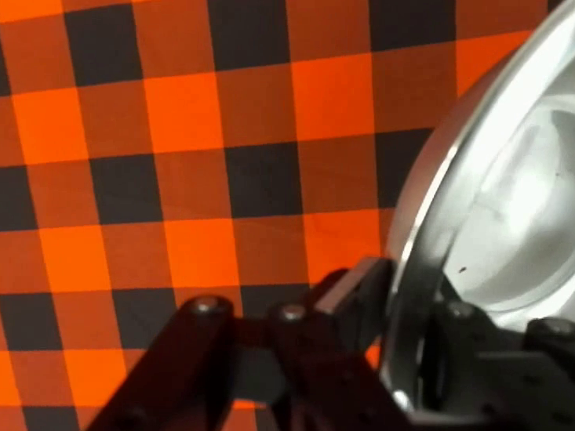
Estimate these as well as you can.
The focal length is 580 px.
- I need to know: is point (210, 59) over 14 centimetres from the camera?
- Yes
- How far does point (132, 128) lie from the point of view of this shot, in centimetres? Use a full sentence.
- Measured from the camera, point (132, 128) is 32.6 centimetres away.
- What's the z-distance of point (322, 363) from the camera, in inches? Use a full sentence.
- Seen from the camera, point (322, 363) lies at a depth of 3.9 inches.
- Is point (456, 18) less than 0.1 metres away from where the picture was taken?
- No
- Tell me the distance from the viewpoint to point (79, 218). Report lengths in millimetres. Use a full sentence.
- The range from the camera to point (79, 218) is 348 millimetres.
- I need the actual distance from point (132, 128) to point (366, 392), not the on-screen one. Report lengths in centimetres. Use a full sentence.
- A straight line from point (132, 128) to point (366, 392) would be 26.7 centimetres long.
